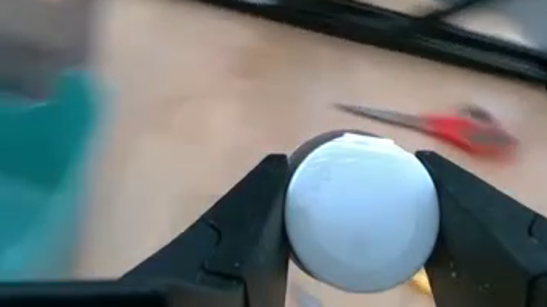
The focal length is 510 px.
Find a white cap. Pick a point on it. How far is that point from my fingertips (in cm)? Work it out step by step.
Where the fingertips would meet: pixel (347, 170), depth ≈ 11.0 cm
White cap: pixel (362, 212), depth ≈ 8.6 cm
Ahead = object depth - fingertip depth = 8.6 - 11.0 = -2.4 cm
Right of the fingertips ≈ 0.0 cm
Down from the fingertips ≈ 0.3 cm
Straight-line distance = √(ahead² + right² + down²) = √((-2.4)² + 0.0² + 0.3²) = 2.4 cm
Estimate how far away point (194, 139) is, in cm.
45.4
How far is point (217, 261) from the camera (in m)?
0.062
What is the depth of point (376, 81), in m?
0.586
